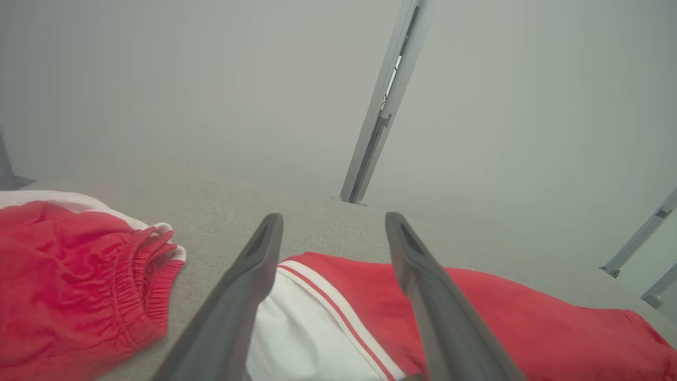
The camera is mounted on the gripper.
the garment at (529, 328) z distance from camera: 9.1 in
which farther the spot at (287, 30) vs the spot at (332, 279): the spot at (287, 30)
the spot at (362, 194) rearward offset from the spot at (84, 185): 18.2 in
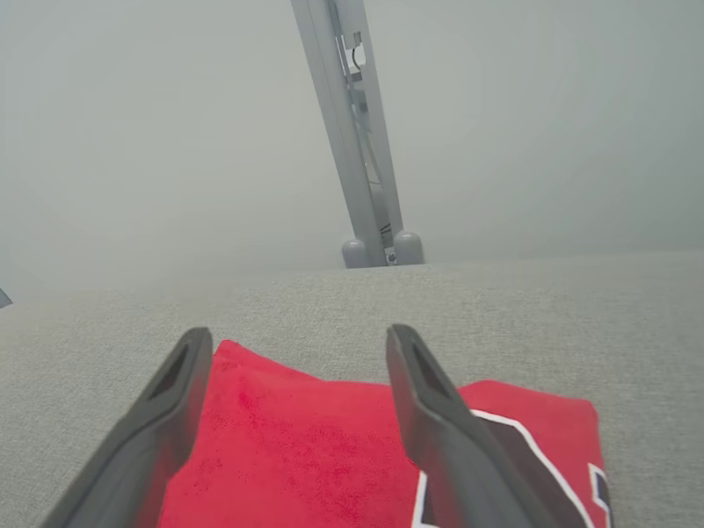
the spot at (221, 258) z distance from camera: 28.8 in
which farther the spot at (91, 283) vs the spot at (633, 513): the spot at (91, 283)
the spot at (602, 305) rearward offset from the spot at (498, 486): 7.9 in
